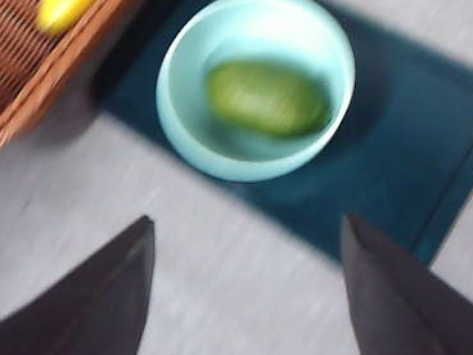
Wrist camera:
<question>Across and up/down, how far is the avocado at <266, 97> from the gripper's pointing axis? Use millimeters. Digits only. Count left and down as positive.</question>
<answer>[-12, 56]</answer>
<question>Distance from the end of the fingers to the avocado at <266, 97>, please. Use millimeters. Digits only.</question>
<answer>230</answer>
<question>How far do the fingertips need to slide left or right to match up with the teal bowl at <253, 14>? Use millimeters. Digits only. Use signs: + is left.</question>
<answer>-5</answer>
